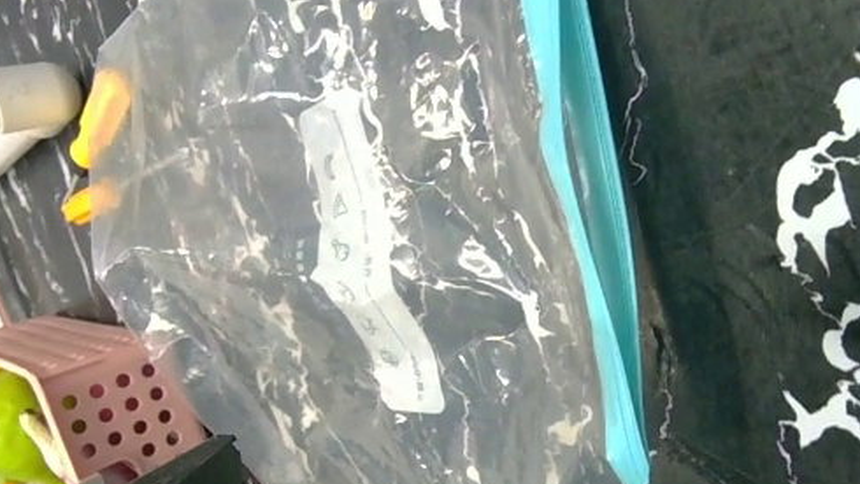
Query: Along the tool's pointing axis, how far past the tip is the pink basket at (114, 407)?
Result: 6.7 in.
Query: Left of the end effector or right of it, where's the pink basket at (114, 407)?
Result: Left.
